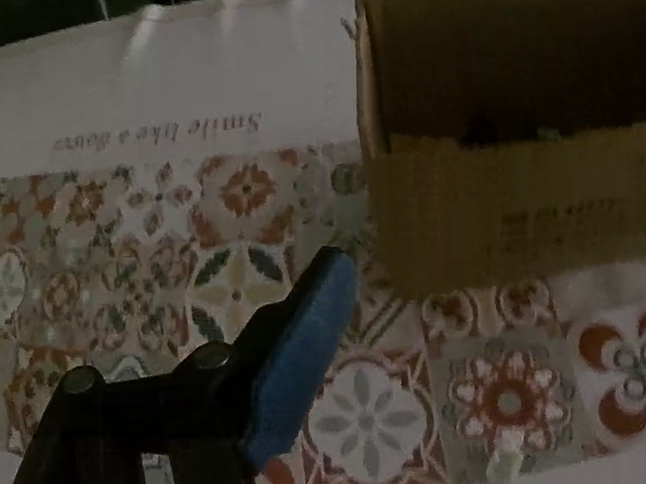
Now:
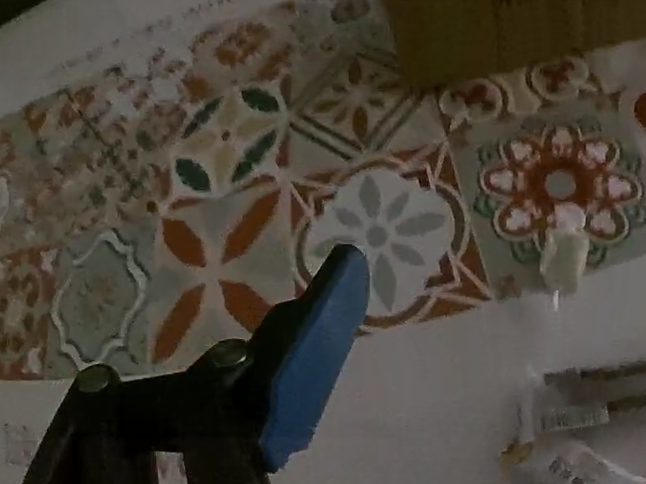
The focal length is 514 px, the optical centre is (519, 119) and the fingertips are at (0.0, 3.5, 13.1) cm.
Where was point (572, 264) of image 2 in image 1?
[510, 469]
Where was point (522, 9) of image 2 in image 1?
[499, 255]
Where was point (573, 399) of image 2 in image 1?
out of view
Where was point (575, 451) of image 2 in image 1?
out of view
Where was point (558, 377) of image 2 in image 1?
out of view
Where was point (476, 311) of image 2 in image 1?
out of view
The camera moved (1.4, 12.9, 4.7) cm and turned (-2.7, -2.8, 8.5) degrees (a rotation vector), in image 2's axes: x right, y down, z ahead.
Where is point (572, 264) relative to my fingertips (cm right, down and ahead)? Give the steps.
Same point in image 1: (510, 469)
Lens distortion: too large to triangulate
Depth ≈ 20.6 cm
Right of the camera ≈ 2.2 cm
Down from the camera ≈ 6.0 cm
Offset = (right, down, depth) - fingertips = (2.2, 6.0, 20.6) - (0.0, 3.5, 13.1) = (2.2, 2.5, 7.5) cm
Between the fingers? no
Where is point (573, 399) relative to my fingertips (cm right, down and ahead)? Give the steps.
Same point in image 1: out of view, so can't triangulate
Depth ≈ 16.3 cm
Right of the camera ≈ 1.9 cm
Down from the camera ≈ 10.0 cm
Offset = (right, down, depth) - fingertips = (1.9, 10.0, 16.3) - (0.0, 3.5, 13.1) = (1.9, 6.5, 3.2) cm
Between the fingers? no
